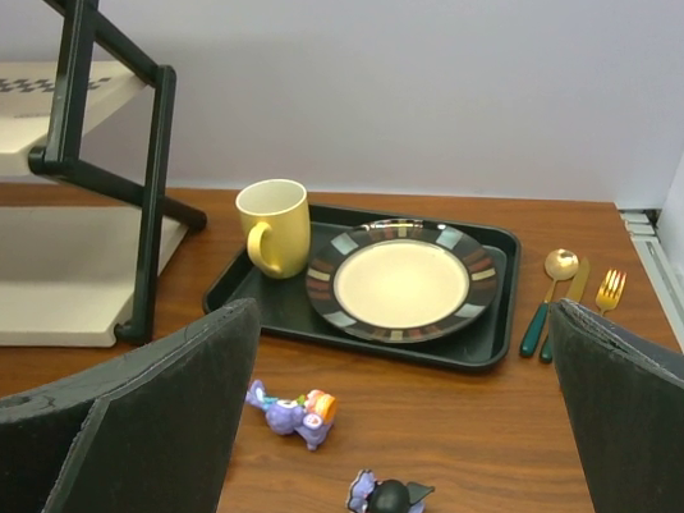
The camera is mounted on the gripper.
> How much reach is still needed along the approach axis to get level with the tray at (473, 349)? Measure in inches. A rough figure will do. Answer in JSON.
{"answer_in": 7}
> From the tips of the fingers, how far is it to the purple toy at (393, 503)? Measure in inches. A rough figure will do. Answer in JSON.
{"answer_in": 11}
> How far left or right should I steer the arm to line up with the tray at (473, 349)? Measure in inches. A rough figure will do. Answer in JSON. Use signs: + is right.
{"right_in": 3}
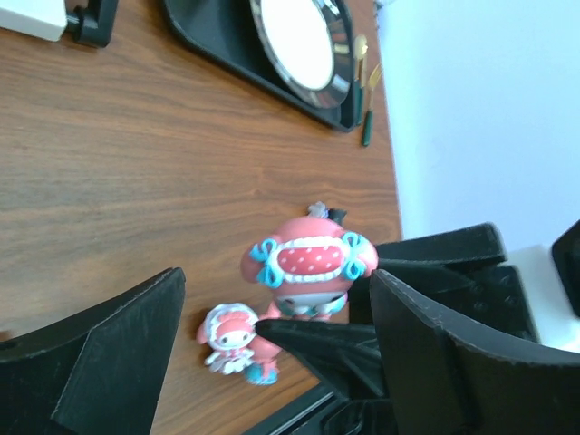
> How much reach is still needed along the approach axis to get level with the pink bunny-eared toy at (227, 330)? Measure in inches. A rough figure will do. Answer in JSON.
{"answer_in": 2}
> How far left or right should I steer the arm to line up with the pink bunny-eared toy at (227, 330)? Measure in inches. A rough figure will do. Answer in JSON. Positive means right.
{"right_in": -2}
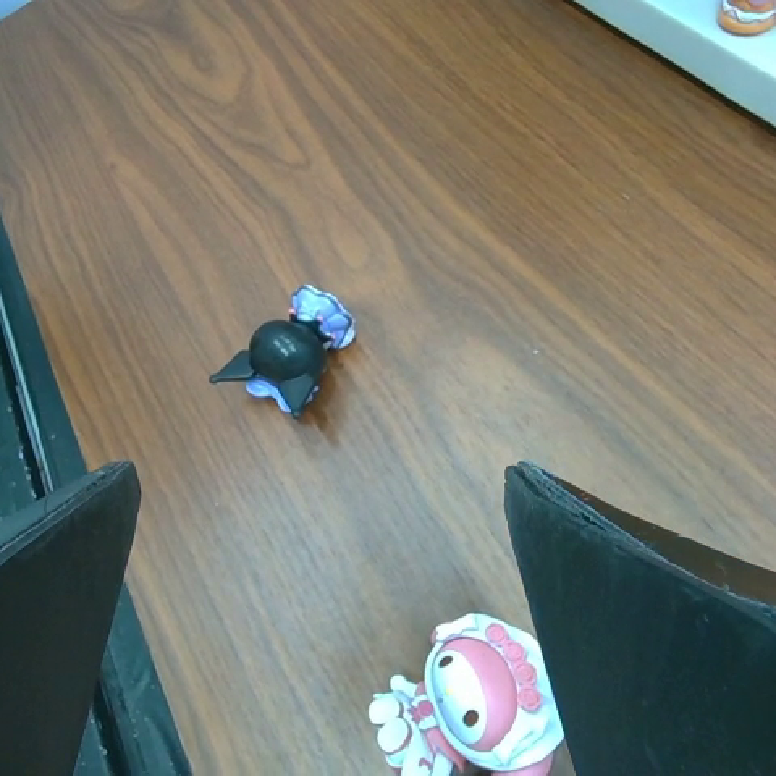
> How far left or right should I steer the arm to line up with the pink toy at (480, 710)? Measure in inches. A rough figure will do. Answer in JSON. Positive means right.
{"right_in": 2}
